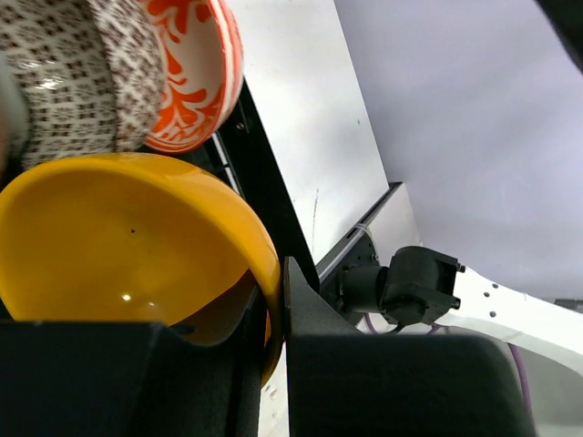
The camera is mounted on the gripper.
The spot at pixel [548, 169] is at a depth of 0.55 metres.
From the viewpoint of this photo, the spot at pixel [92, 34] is 0.13 metres away.
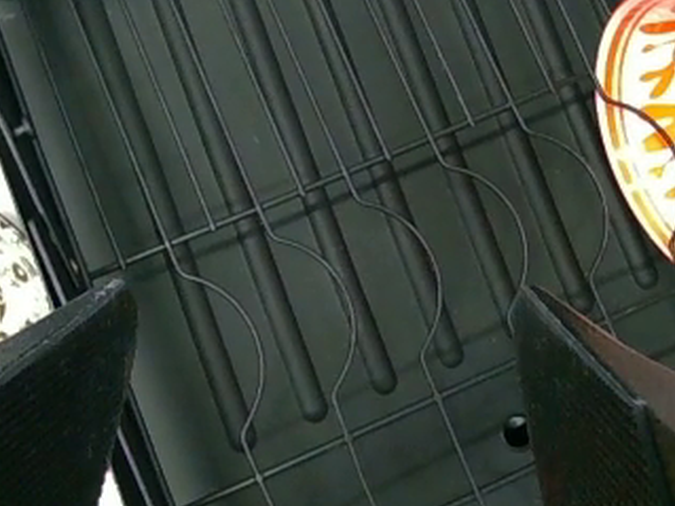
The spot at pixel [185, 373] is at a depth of 0.33 metres.
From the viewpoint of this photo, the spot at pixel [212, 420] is 0.33 metres away.
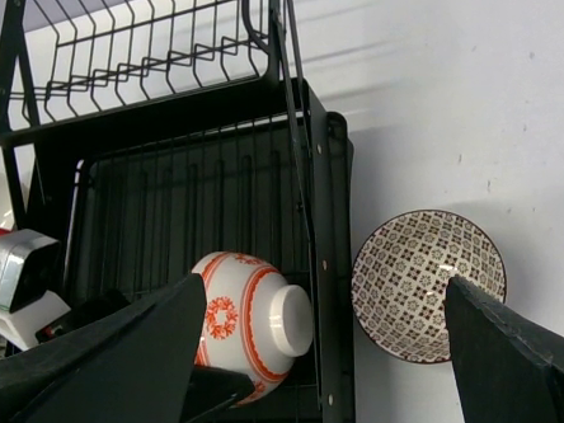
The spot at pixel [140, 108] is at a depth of 0.41 metres.
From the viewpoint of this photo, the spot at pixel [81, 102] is 0.66 metres away.
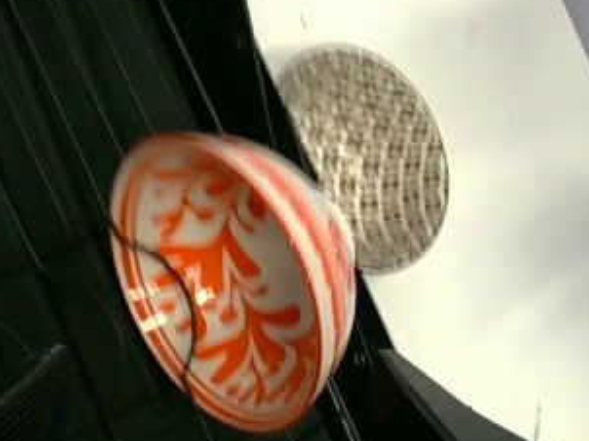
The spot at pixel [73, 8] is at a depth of 0.35 metres.
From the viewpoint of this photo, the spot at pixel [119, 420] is 0.32 metres away.
